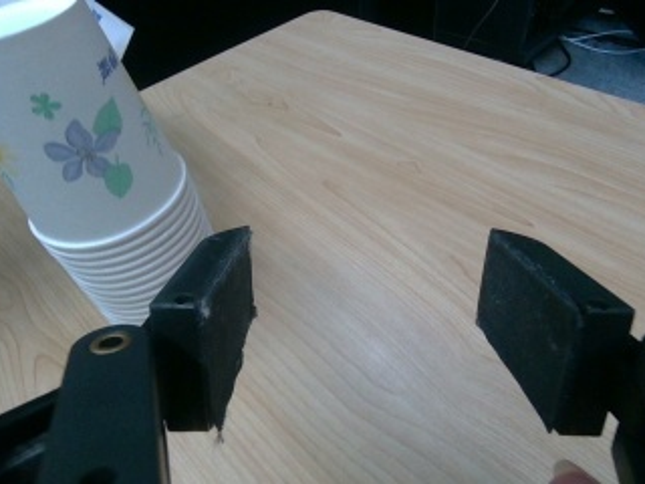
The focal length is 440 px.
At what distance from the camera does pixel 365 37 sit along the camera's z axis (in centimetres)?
51.5

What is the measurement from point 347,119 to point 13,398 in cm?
32.0

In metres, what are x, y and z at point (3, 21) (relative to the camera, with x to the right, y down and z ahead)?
(-0.107, -0.074, 0.145)

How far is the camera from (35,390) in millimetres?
245

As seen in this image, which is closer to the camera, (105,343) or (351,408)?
(105,343)

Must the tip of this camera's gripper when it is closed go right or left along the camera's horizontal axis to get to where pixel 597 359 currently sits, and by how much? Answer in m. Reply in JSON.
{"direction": "right", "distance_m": 0.035}

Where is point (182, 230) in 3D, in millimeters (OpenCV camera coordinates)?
(-64, -5, 202)

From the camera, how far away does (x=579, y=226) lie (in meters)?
0.288

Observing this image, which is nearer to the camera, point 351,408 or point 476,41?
point 351,408

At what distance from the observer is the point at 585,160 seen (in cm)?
33.2

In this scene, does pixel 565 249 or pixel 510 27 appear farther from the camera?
pixel 510 27

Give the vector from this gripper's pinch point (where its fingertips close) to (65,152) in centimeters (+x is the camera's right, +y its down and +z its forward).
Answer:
(-9.9, -3.8, 4.1)

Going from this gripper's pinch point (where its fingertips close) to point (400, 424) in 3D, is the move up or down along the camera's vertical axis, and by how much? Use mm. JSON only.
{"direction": "down", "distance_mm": 83}

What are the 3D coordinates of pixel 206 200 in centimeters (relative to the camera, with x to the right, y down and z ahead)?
(-9.0, -3.2, 34.2)

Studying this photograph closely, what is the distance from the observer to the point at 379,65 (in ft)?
1.521

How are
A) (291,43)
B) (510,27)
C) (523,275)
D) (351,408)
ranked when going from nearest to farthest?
1. (523,275)
2. (351,408)
3. (291,43)
4. (510,27)

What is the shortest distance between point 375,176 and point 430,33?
52.32 inches

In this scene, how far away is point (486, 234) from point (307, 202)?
12.9cm

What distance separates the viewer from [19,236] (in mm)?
335

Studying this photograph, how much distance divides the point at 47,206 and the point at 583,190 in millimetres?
326

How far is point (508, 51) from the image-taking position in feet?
4.703

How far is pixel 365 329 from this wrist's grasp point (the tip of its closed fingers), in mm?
147

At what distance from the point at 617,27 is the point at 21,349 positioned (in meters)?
2.141

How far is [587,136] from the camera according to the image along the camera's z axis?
1.154ft

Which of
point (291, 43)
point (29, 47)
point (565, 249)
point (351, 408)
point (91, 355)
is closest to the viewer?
point (91, 355)

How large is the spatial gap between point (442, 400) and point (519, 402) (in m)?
0.037

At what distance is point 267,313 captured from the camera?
265 millimetres
